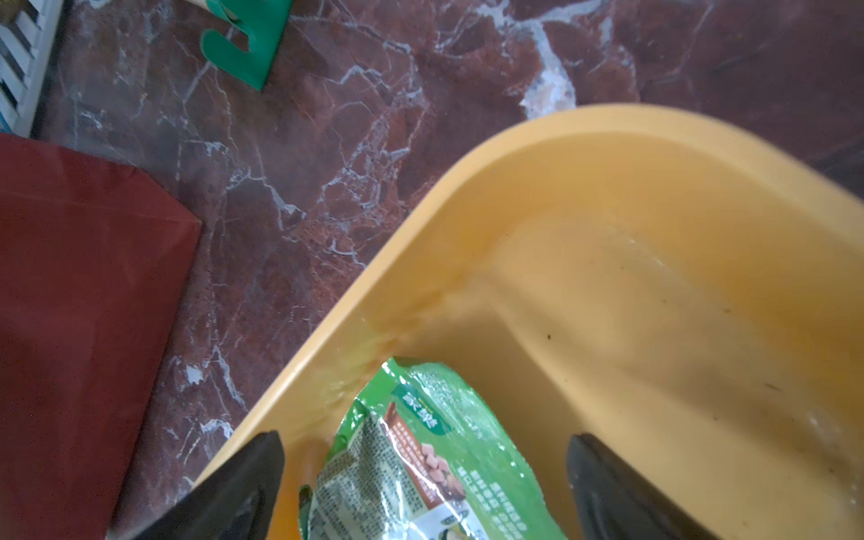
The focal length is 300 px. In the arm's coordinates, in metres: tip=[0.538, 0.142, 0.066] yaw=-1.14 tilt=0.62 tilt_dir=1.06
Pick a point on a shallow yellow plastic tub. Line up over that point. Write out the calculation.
Shallow yellow plastic tub: pixel (625, 267)
Where the gripper would land: (448, 414)
Error right in the image ≈ 0.063 m
Error up in the image ≈ 0.054 m
Image right, in the arm's axes = (cos(yaw), sin(yaw)) = (cos(-1.14), sin(-1.14)) = (0.418, -0.909)
Image up, in the arm's axes = (-sin(yaw), cos(yaw)) = (0.909, 0.418)
Move = error right * image right + error up * image up = 0.063 * (0.418, -0.909) + 0.054 * (0.909, 0.418) = (0.075, -0.035) m
Target = tip + move = (0.538, 0.142) + (0.075, -0.035) = (0.613, 0.107) m
Length of the move = sqrt(0.075^2 + (-0.035)^2) = 0.083 m
Already lined up (within 0.02 m)? 0.083 >= 0.02, so no
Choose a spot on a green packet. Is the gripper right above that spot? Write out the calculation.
Green packet: pixel (427, 473)
Where the gripper would land: (448, 414)
Error right in the image ≈ -0.006 m
Error up in the image ≈ -0.020 m
Image right, in the arm's axes = (cos(yaw), sin(yaw)) = (cos(-1.14), sin(-1.14)) = (0.418, -0.909)
Image up, in the arm's axes = (-sin(yaw), cos(yaw)) = (0.909, 0.418)
Move = error right * image right + error up * image up = -0.006 * (0.418, -0.909) + (-0.020) * (0.909, 0.418) = (-0.021, -0.003) m
Target = tip + move = (0.538, 0.142) + (-0.021, -0.003) = (0.517, 0.139) m
Length of the move = sqrt((-0.021)^2 + (-0.003)^2) = 0.021 m
Lined up (within 0.02 m)? 0.021 >= 0.02, so no
